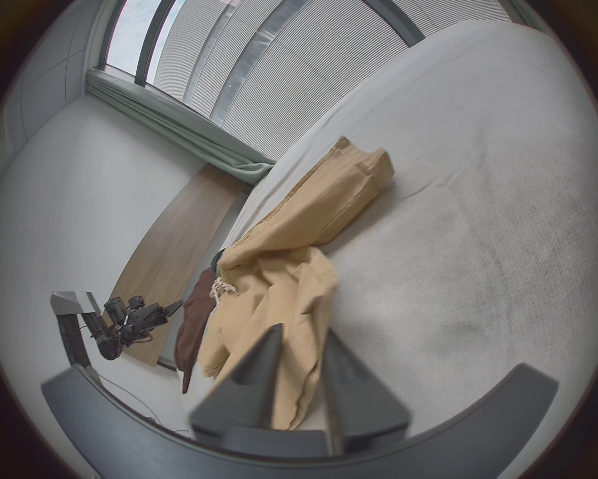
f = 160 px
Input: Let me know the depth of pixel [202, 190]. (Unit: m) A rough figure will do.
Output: I'd estimate 1.10 m.
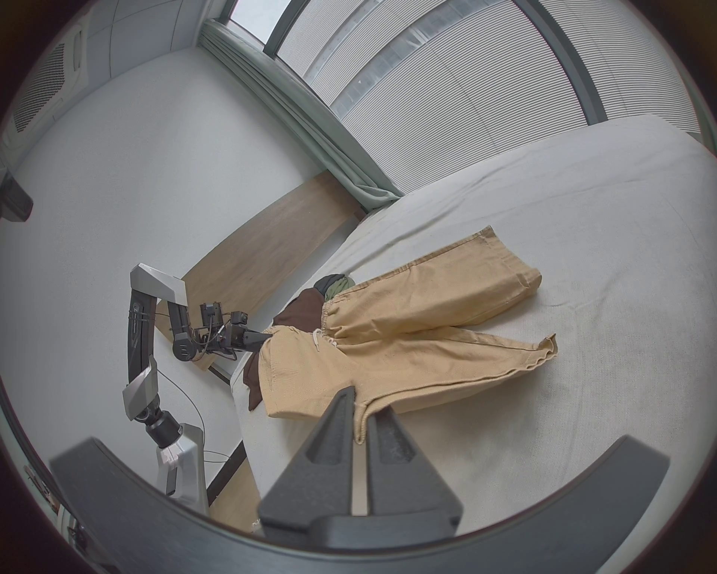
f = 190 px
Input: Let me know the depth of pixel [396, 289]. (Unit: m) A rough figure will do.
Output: I'd estimate 0.44 m.
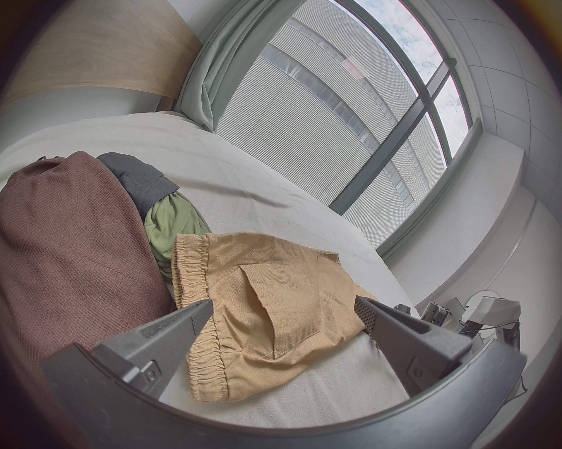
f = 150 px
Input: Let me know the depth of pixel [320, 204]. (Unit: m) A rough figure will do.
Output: I'd estimate 1.12 m.
